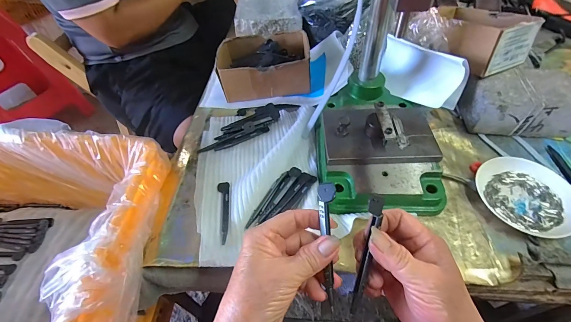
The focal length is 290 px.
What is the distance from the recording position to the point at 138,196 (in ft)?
1.236

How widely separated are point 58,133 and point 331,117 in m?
0.406

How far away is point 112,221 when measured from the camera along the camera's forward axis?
1.133ft

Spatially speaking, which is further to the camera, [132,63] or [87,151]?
[132,63]

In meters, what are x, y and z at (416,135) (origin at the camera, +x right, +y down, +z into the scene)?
(0.180, -0.035, 0.391)

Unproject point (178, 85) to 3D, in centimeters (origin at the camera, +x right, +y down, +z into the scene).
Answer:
(-26.4, -18.7, 71.2)

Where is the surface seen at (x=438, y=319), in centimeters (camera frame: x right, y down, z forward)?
(11.1, 11.5, 20.7)

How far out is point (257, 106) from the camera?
0.516m

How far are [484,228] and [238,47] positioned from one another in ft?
1.634

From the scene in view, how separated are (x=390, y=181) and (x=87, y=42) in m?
0.763

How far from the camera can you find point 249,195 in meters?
0.389

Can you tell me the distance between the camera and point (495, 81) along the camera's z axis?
0.443m

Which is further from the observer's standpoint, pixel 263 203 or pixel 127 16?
pixel 127 16

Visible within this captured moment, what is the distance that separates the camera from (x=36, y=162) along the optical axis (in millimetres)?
450

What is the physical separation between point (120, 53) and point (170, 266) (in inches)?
24.09

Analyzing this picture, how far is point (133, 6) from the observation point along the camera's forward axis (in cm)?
61.5

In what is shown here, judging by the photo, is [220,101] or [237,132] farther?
[220,101]

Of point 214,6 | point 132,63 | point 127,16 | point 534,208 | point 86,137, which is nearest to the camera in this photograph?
point 534,208

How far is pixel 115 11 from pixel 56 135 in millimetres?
315

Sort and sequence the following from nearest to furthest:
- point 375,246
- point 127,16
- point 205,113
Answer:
point 375,246 < point 205,113 < point 127,16

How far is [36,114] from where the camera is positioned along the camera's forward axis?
111.6 centimetres

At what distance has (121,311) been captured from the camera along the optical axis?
1.048 feet

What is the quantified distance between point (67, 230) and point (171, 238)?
29.4 centimetres
